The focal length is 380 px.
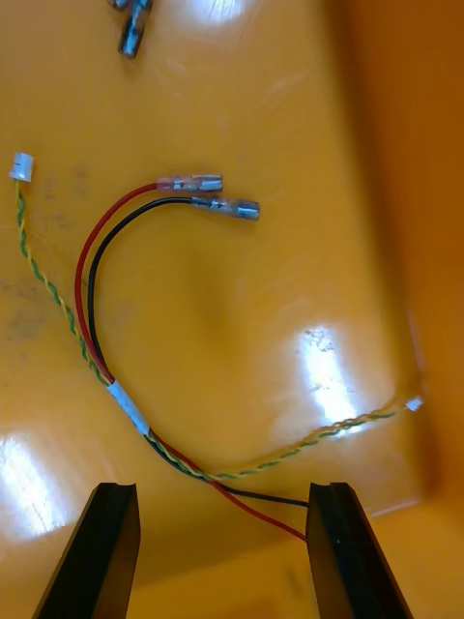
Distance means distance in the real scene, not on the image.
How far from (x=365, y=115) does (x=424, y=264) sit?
0.054 m

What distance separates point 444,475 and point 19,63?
0.222 m

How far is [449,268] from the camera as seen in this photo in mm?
118

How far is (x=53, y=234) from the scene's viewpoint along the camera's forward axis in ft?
0.424

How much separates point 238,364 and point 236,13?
0.379 ft

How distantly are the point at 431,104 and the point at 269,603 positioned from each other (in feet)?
0.610

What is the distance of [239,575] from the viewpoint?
166 millimetres

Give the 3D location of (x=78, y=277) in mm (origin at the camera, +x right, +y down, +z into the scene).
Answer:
(-51, -11, 134)

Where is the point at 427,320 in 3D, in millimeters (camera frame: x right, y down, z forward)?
(75, 4, 139)

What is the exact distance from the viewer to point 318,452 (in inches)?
6.28

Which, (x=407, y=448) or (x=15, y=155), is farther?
(x=407, y=448)

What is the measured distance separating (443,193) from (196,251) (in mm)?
78

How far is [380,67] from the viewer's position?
0.117 meters

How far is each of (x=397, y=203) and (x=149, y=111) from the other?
88 mm

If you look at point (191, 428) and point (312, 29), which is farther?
point (191, 428)

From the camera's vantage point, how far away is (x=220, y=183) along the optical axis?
12.3 cm

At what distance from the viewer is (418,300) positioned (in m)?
0.140

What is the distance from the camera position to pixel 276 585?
15.8cm

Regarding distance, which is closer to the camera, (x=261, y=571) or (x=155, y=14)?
(x=155, y=14)

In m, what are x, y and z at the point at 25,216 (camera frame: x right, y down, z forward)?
(-0.066, -0.031, 0.127)

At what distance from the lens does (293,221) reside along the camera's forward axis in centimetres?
13.3
